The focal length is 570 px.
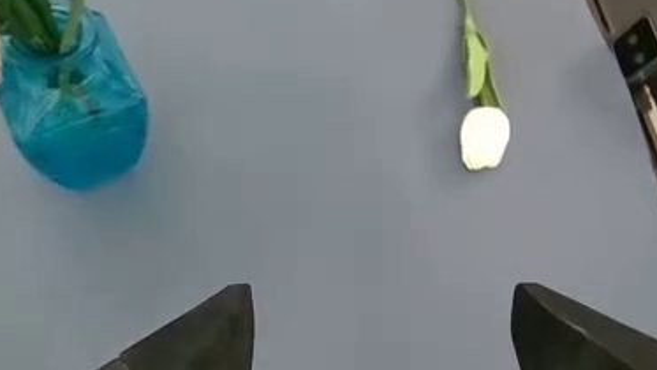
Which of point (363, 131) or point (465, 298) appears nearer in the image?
point (465, 298)

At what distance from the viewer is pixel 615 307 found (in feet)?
1.322

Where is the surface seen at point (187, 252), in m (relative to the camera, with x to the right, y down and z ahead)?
(-0.089, 0.043, 0.359)

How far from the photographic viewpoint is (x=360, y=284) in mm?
373

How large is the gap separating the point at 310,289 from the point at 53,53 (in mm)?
199

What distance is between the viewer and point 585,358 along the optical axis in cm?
7.9

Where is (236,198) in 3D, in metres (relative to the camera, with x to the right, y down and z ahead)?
(-0.061, 0.009, 0.382)

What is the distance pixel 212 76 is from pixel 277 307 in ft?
0.576

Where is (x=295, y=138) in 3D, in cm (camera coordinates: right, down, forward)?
(-2.4, -3.3, 41.1)

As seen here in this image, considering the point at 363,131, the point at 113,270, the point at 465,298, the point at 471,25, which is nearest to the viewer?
the point at 113,270

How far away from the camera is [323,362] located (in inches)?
13.65

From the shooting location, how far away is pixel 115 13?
0.426 meters

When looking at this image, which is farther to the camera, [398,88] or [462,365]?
[398,88]

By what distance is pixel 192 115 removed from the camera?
1.319ft

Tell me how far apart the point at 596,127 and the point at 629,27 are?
0.095 meters

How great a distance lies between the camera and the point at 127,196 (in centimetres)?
36.8

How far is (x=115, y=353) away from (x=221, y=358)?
27.5 cm

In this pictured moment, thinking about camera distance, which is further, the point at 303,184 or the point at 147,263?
the point at 303,184

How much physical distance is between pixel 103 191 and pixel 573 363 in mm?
337

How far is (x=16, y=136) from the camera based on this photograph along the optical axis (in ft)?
0.910

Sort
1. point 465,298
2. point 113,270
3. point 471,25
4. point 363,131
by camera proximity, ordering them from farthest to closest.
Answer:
1. point 471,25
2. point 363,131
3. point 465,298
4. point 113,270

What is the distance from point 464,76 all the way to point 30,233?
1.101 feet

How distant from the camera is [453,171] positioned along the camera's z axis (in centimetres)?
42.5
